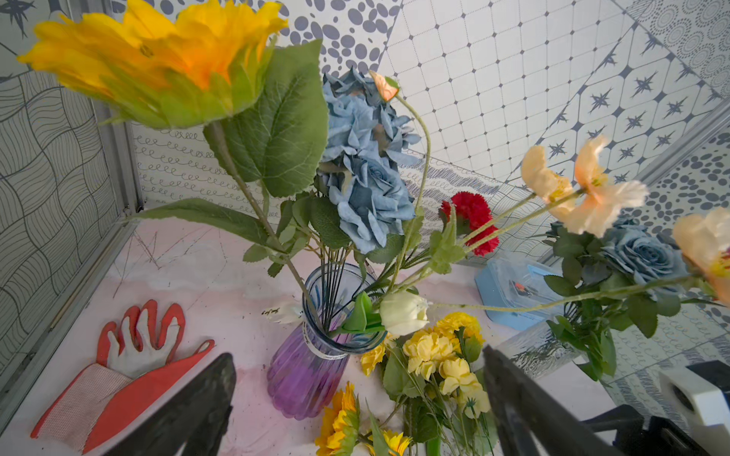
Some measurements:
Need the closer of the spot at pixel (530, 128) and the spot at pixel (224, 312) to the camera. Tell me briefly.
the spot at pixel (224, 312)

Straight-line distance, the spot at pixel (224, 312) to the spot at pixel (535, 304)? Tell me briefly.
About 69.1 cm apart.

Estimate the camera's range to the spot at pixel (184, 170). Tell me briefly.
Around 51.1 cm.

